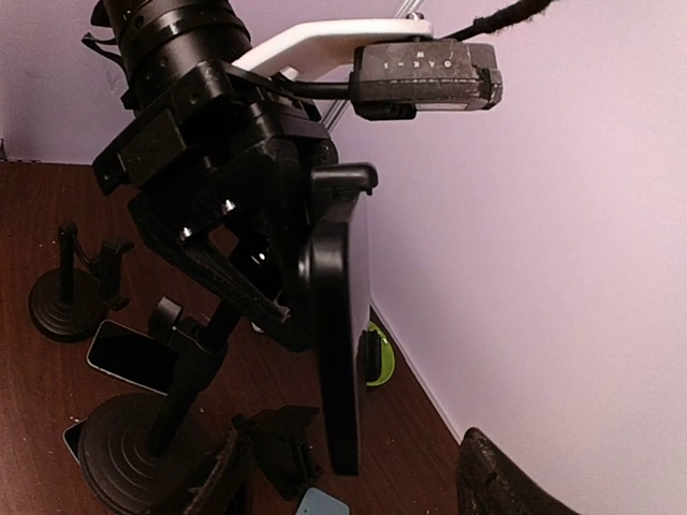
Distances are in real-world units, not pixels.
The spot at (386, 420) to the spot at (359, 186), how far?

54.0 cm.

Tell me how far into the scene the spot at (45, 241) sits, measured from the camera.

41.1 cm.

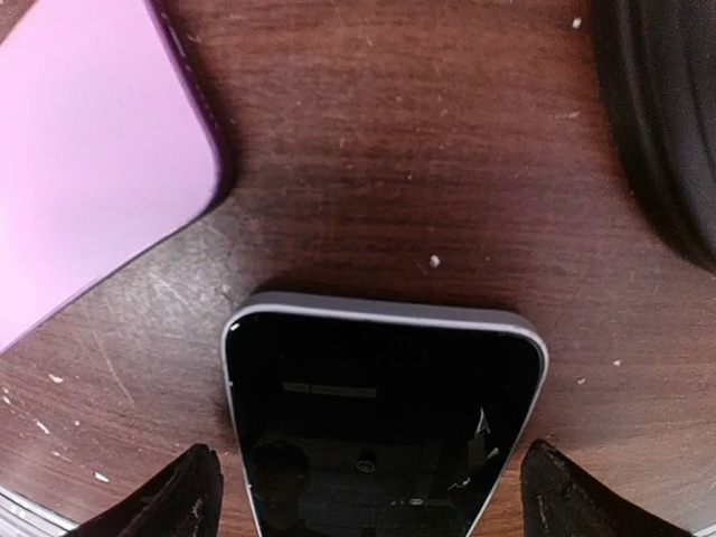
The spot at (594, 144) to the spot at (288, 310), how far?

7.4 cm.

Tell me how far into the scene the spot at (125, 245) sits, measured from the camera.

7.5 cm.

